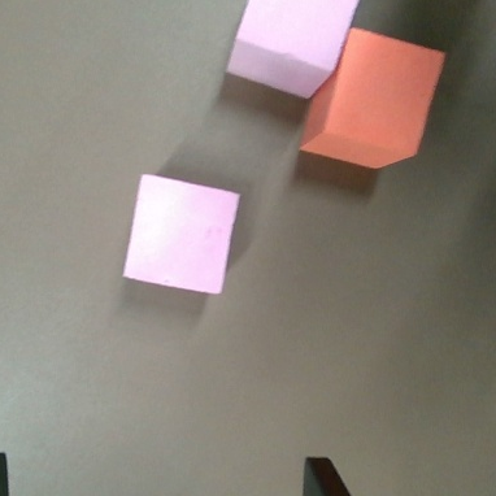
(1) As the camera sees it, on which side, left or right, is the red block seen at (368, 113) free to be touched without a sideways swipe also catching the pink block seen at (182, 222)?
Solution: Right
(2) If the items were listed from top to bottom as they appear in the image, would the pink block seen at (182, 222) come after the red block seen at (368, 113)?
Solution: Yes
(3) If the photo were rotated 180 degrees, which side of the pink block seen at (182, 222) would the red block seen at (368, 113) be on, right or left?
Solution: Left
